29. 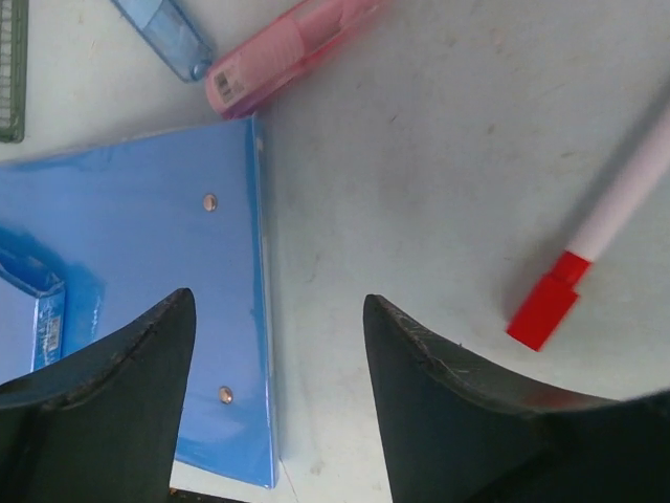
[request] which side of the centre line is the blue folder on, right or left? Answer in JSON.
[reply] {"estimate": "left"}
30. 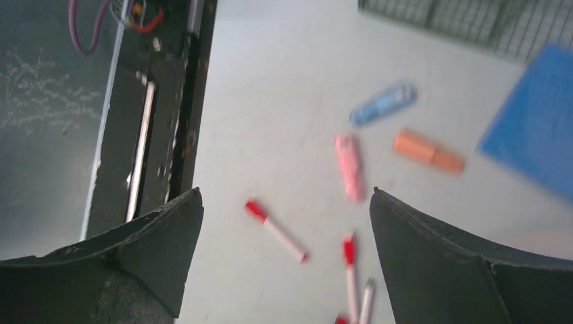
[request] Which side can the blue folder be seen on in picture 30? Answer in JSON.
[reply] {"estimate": "right"}
